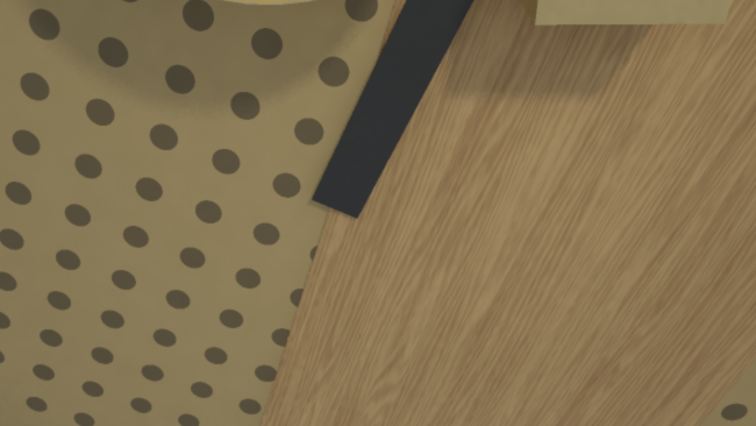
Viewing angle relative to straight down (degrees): 31
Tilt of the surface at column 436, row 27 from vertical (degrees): 90
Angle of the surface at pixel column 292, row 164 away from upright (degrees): 90
